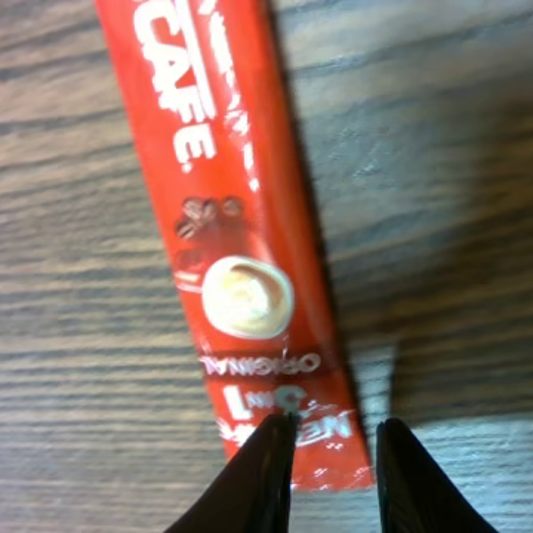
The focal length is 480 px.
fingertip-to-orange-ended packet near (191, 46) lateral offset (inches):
left: 0.9
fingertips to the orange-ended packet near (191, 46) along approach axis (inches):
0.5
